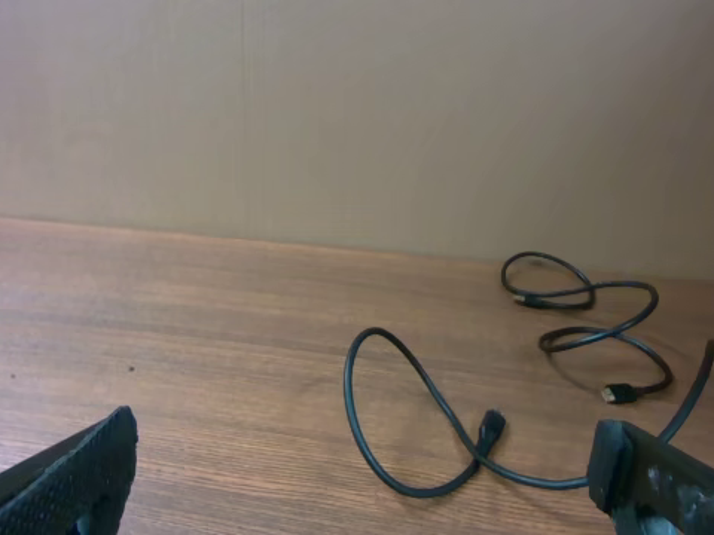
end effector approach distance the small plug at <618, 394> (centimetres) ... 23.9
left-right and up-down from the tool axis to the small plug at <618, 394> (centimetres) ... 19.9 to the right, 18.4 down
